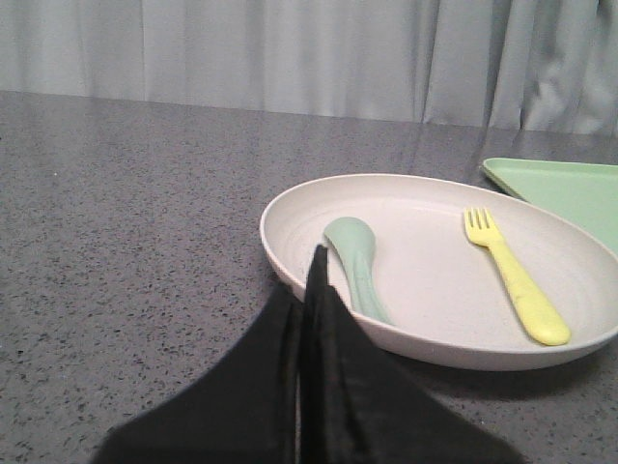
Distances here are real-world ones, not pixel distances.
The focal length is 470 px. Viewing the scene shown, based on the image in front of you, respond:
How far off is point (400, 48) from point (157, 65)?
1.220 feet

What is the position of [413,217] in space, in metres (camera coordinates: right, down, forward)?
(0.086, 0.005, 0.393)

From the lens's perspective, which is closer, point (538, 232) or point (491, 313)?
point (491, 313)

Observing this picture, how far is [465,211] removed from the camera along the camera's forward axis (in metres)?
0.395

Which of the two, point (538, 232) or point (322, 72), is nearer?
point (538, 232)

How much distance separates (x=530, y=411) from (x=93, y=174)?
393mm

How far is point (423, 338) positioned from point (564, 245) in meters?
0.186

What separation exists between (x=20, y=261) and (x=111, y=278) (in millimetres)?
61

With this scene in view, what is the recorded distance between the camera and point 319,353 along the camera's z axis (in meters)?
0.088

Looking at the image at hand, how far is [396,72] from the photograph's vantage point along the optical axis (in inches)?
29.30

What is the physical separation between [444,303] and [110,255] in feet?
0.698

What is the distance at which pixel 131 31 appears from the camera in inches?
27.82

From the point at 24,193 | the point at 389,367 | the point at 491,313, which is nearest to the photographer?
the point at 389,367

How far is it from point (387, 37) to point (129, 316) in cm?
60.8

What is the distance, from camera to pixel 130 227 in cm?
34.7

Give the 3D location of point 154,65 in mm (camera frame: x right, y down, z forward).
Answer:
(-238, -222, 727)

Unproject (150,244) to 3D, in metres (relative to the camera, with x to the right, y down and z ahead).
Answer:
(-0.110, 0.023, 0.326)

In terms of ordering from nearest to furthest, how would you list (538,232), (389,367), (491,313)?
1. (389,367)
2. (491,313)
3. (538,232)

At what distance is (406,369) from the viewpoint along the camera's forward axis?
229mm

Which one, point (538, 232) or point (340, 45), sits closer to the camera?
point (538, 232)

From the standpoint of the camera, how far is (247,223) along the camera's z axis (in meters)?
0.370

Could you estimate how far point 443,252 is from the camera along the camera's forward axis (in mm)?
345

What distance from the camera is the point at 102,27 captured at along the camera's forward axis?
703 mm
